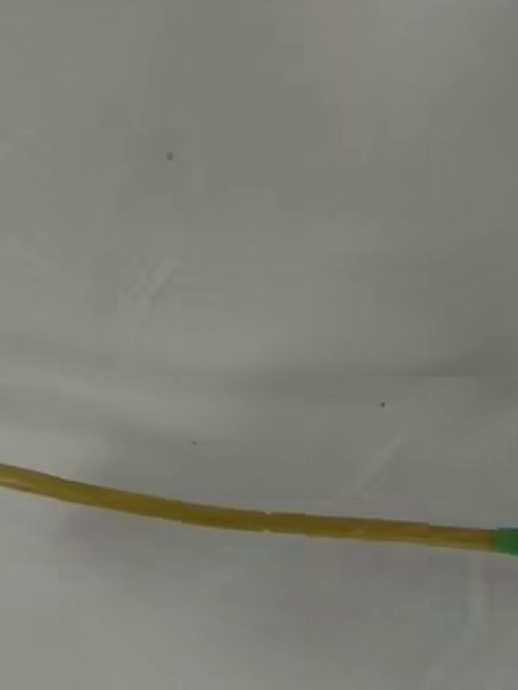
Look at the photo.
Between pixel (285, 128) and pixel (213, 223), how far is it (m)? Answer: approx 0.019 metres
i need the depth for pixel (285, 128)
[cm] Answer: That's 11.3 centimetres.
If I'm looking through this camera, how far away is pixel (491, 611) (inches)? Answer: I'd estimate 6.0 inches.
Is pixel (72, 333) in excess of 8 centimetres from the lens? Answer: Yep.
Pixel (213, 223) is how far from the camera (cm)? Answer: The depth is 12.0 centimetres.
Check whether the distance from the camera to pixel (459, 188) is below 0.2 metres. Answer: Yep.
